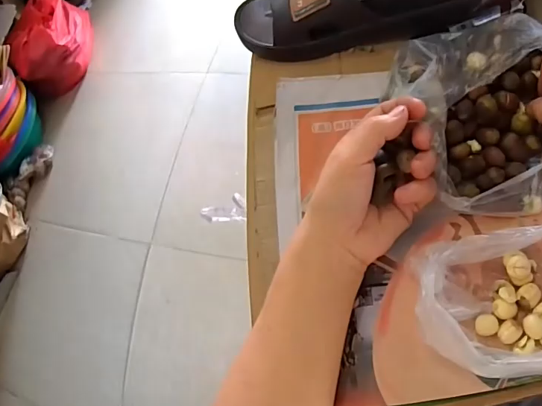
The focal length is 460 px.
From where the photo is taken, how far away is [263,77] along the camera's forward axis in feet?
1.486

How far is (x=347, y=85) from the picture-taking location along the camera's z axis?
1.279 feet

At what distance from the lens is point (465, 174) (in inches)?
12.80

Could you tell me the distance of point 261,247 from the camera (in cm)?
38.3

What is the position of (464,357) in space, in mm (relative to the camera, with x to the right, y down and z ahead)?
(118, 102, 263)

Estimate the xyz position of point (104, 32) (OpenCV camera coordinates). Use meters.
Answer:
(-0.750, -0.667, 1.738)

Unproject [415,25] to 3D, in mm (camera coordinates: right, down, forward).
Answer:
(122, -162, 377)

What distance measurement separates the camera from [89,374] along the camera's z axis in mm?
1223

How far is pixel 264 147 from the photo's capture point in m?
0.401

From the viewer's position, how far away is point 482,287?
0.984 feet

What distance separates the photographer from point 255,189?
15.80 inches

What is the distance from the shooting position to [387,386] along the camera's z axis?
30.0cm

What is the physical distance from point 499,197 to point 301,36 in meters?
0.235
